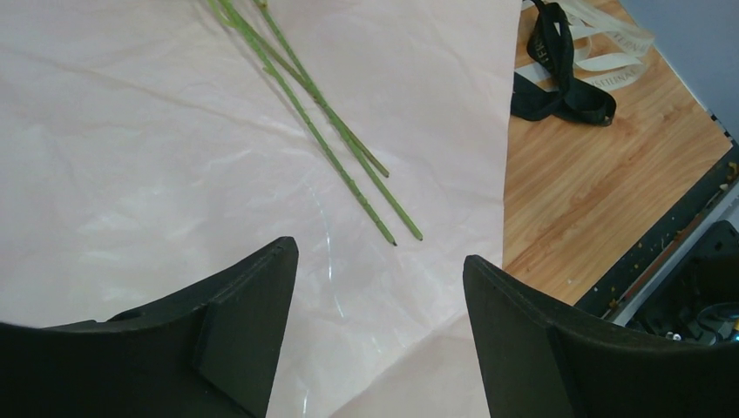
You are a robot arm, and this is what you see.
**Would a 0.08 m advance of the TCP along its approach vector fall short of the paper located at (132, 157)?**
yep

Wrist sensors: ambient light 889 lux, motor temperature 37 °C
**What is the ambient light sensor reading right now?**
The ambient light sensor reads 889 lux.

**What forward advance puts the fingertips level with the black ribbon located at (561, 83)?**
0.300 m from the fingertips.

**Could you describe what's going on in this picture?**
A dark two-fingered gripper hovers over a large sheet of pale wrapping material spread on a wooden surface. A few green stems lie across the sheet, with their cut ends pointing toward the gripper. Dark and cream ribbons sit in the upper right corner.

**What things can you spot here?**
Green stems, pale wrapping sheet, ribbons, wooden surface, gripper fingers

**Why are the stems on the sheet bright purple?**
They aren't purple; they're green.

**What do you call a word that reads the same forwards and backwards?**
A word that reads the same in both directions is called a palindrome.

